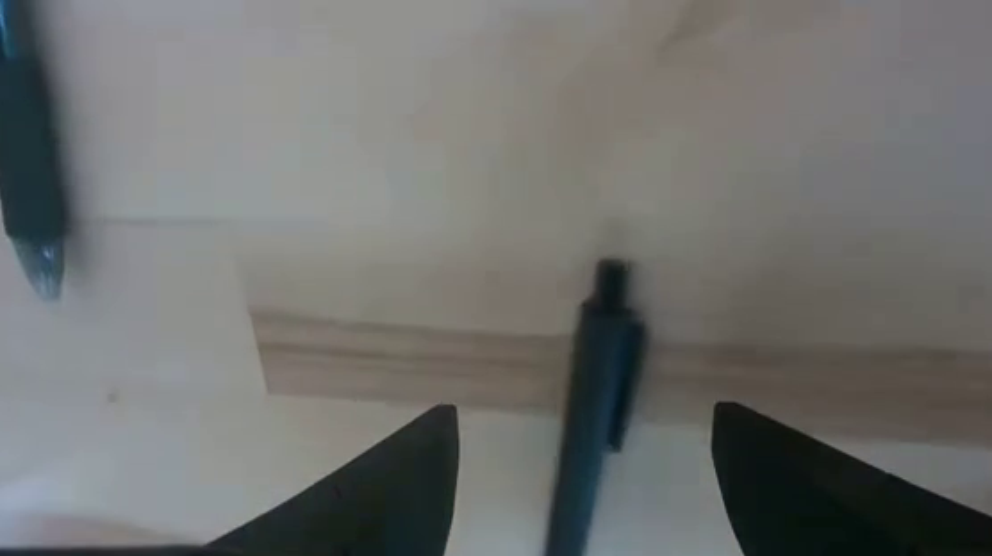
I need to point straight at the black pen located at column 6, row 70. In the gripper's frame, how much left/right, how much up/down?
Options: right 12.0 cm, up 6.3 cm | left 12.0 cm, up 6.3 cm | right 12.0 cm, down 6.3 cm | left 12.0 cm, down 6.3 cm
left 12.0 cm, up 6.3 cm
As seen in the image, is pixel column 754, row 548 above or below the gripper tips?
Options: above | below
below
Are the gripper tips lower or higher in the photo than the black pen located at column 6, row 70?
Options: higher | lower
lower
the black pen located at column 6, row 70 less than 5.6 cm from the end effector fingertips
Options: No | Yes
No
